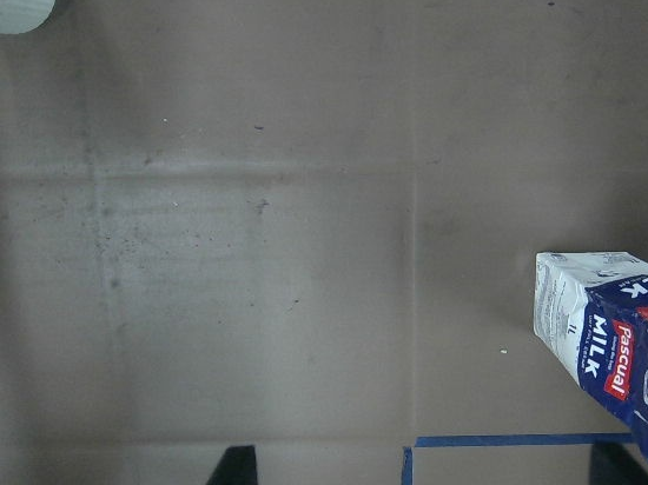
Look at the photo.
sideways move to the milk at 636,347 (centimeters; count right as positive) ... +12
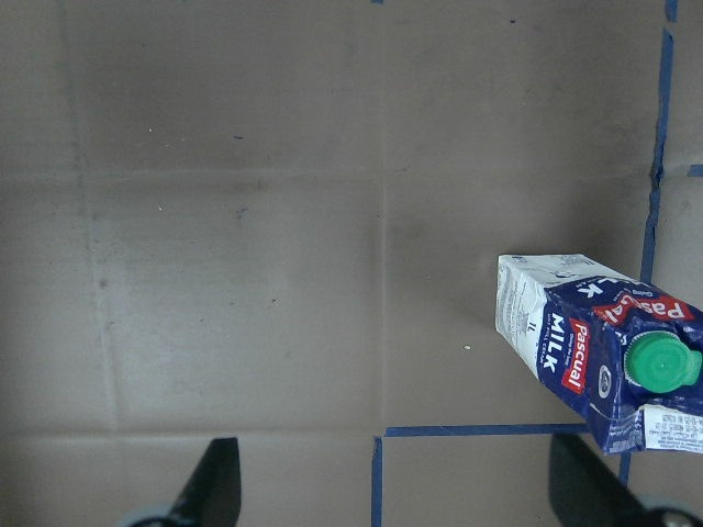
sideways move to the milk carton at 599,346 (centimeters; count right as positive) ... +12
